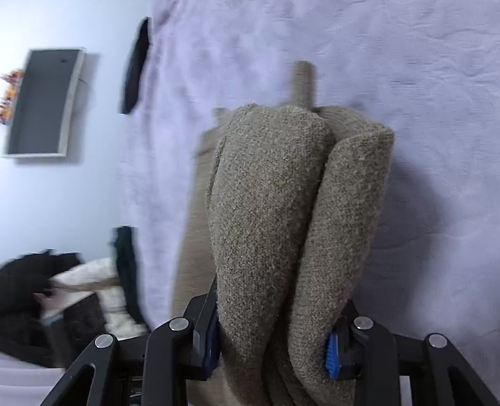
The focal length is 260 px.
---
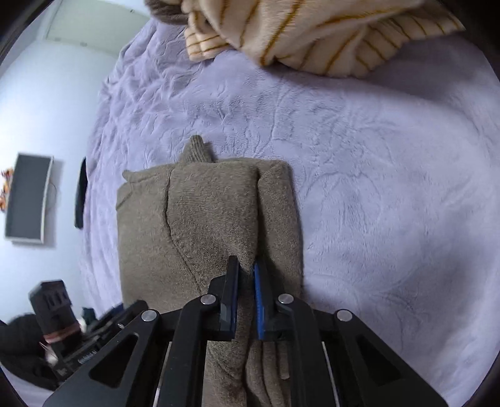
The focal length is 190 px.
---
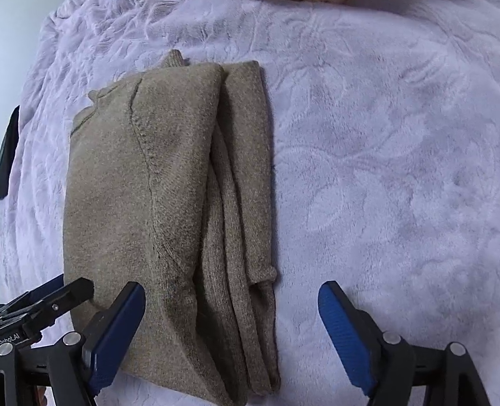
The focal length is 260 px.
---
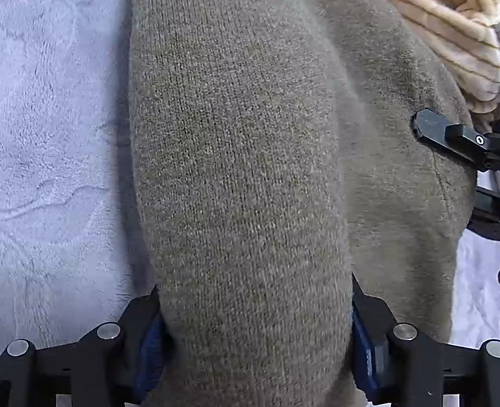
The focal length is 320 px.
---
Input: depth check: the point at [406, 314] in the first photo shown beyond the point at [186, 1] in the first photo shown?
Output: no
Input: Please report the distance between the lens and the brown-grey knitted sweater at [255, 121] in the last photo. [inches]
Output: Relative to the camera, the brown-grey knitted sweater at [255, 121] in the last photo sits at a depth of 3.6 in.
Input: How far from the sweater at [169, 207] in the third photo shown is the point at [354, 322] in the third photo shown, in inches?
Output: The real-world distance between the point at [354, 322] in the third photo shown and the sweater at [169, 207] in the third photo shown is approximately 4.7 in.
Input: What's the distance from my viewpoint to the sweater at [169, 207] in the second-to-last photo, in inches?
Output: In camera coordinates, the sweater at [169, 207] in the second-to-last photo has a depth of 6.0 in.
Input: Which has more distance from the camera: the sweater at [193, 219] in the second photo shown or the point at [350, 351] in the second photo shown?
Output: Looking at the point at [350, 351] in the second photo shown and the sweater at [193, 219] in the second photo shown, the one further back is the sweater at [193, 219] in the second photo shown.
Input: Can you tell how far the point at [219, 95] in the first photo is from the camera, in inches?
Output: The camera sees the point at [219, 95] in the first photo at a depth of 10.9 in.
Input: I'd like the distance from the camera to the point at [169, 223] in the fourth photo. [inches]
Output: The depth of the point at [169, 223] in the fourth photo is 3.4 in.
